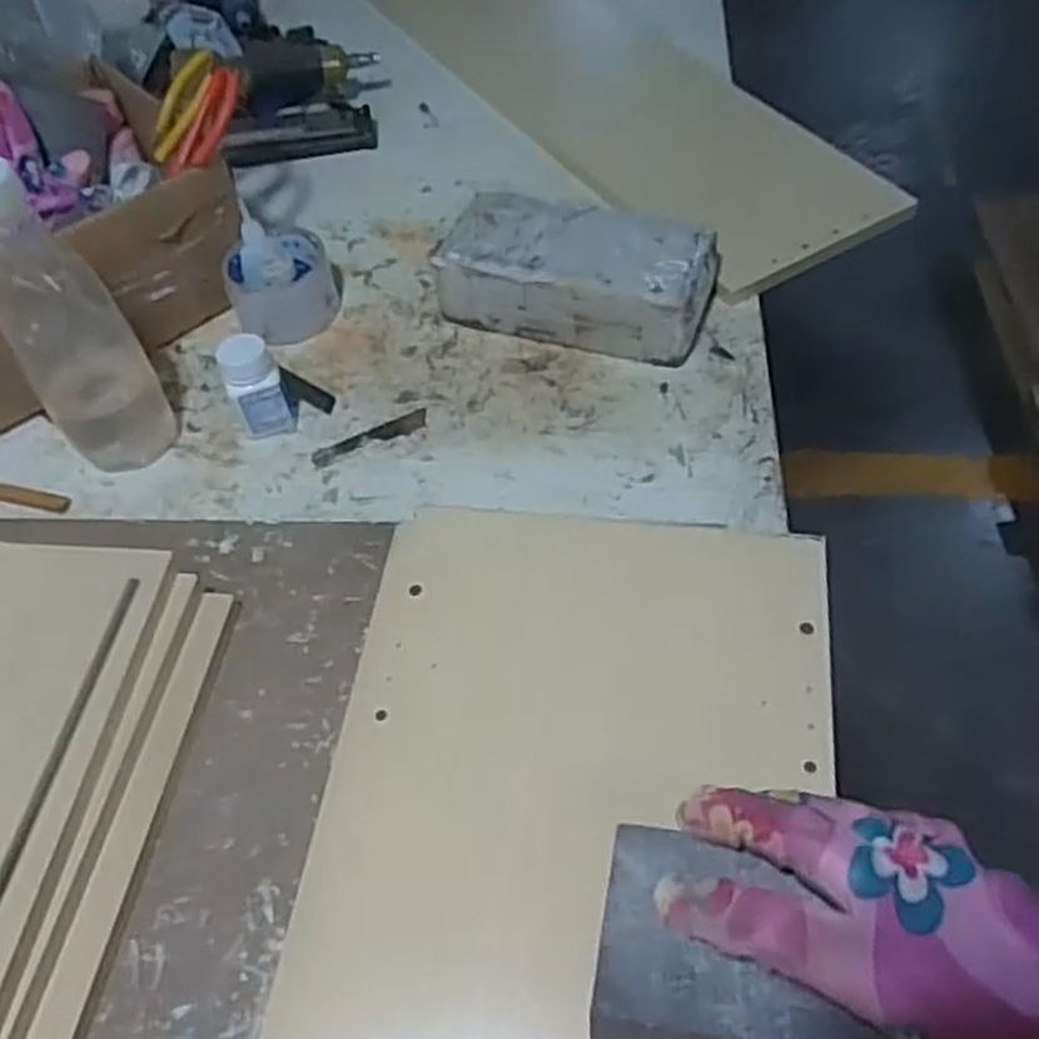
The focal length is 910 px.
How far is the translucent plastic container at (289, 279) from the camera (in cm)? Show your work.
Endpoints: (270, 232), (305, 341)
Actual size ≈ 9.4 cm
Size in the image = √((305 − 270)² + (341 − 232)²) = 114 px
Distance from the camera = focal length × actual size / size in the image = 910 × 9.4 / 114 = 75.0 cm
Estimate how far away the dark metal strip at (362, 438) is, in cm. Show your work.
Endpoints: (312, 463), (426, 416)
Actual size ≈ 9.1 cm
Size in the image = √((426 − 312)² + (463 − 416)²) = 123 px
Distance from the camera = focal length × actual size / size in the image = 910 × 9.1 / 123 = 67.3 cm
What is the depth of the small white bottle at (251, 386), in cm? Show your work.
Endpoints: (233, 334), (275, 435)
Actual size ≈ 8.0 cm
Size in the image = √((275 − 233)² + (435 − 334)²) = 109 px
Distance from the camera = focal length × actual size / size in the image = 910 × 8.0 / 109 = 66.8 cm
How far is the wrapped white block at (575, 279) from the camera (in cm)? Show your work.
Endpoints: (436, 247), (710, 303)
Actual size ≈ 22.1 cm
Size in the image = √((710 − 436)² + (303 − 247)²) = 280 px
Distance from the camera = focal length × actual size / size in the image = 910 × 22.1 / 280 = 71.8 cm
